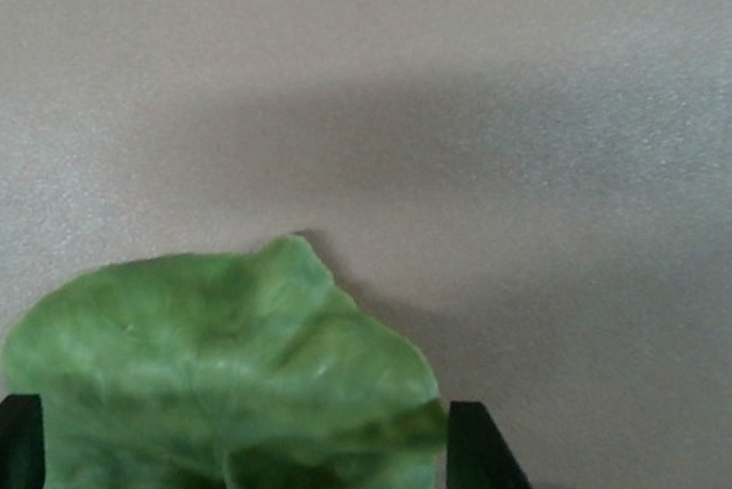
<question>How far into the scene is the leaf at pixel (246,432), counting from the camera? (in metres) Roughly is fine. Tell me briefly.</question>
<answer>The leaf at pixel (246,432) sits 0.16 m from the camera.</answer>
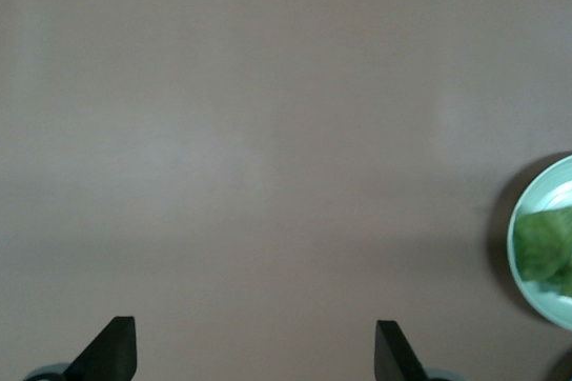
<question>How far into the scene is the leaf at pixel (546,234), counting from the camera? (in metres) Roughly is fine. Tell me briefly.</question>
<answer>The leaf at pixel (546,234) sits 0.41 m from the camera.</answer>
